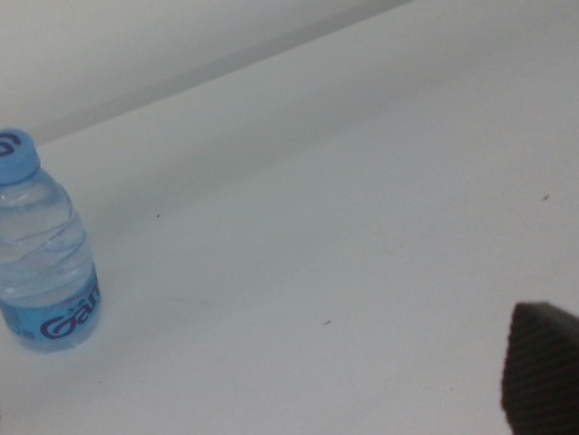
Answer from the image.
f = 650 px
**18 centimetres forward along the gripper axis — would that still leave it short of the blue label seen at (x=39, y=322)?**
Yes

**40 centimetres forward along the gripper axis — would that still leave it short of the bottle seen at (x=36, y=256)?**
No

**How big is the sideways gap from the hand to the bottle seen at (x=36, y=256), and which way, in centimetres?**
11.2 centimetres to the left

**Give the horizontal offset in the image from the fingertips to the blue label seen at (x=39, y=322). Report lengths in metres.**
0.121 metres to the left

